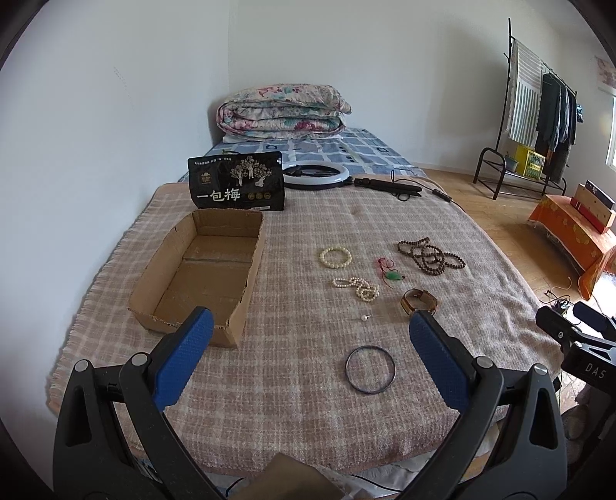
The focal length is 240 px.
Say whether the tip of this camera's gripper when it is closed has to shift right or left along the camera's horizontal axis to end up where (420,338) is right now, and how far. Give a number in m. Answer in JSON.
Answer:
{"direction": "right", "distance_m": 0.052}

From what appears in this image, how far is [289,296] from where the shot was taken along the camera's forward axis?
36.8 centimetres

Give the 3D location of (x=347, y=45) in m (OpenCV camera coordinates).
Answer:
(0.278, -1.441, 1.267)

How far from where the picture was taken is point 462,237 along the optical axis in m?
0.501

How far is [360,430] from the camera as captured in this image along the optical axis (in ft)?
0.668

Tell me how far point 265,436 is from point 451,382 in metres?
0.236

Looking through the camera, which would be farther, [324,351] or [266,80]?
[266,80]

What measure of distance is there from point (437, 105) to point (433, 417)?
2.130 metres

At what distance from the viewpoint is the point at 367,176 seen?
30.60 inches

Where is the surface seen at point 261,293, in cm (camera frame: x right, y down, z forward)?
(-7.7, 8.1, 37.2)

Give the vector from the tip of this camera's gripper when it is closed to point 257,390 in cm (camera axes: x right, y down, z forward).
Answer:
(-6.3, 14.8, 11.6)

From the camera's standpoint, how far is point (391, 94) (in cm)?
150.7

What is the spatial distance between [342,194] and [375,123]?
135.5 centimetres

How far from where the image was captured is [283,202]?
612 mm

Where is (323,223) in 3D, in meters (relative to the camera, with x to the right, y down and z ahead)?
(0.033, -0.044, 0.536)

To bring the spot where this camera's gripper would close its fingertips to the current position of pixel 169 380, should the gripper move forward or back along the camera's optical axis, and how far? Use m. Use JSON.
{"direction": "back", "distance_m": 0.067}

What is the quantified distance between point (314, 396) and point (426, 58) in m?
2.182

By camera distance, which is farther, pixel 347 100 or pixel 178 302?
pixel 347 100

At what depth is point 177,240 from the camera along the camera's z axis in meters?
0.410

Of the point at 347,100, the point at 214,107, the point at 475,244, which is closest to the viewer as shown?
the point at 475,244

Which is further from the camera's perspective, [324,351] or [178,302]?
[178,302]

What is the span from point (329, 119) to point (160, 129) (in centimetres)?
90.8

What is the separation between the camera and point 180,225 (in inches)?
16.55

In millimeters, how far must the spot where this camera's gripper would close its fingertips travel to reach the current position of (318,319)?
217

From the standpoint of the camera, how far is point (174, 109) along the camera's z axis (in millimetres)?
704

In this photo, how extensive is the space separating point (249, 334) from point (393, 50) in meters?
2.012

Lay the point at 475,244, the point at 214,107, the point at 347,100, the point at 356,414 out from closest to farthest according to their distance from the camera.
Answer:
1. the point at 356,414
2. the point at 475,244
3. the point at 214,107
4. the point at 347,100
